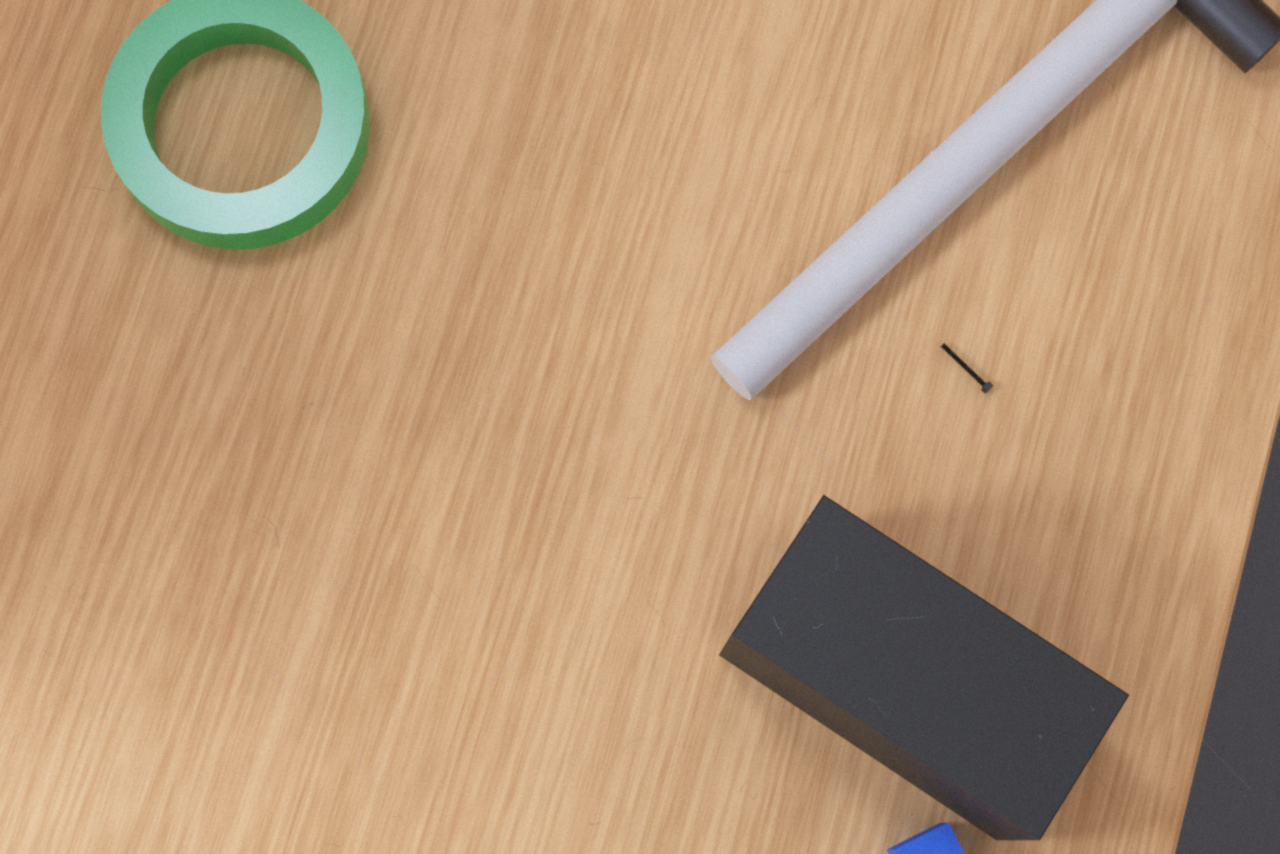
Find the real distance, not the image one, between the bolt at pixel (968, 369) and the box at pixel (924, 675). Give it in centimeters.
16.5

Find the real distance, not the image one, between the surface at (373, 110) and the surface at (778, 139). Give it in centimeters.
17.7

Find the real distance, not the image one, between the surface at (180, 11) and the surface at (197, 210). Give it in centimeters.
8.9

